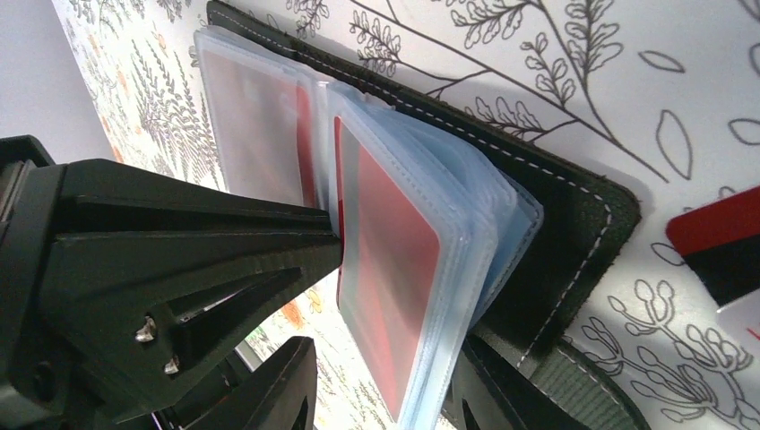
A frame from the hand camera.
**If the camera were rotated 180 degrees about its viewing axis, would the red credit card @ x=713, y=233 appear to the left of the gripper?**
Yes

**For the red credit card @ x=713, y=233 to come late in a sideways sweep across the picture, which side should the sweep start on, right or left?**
Left

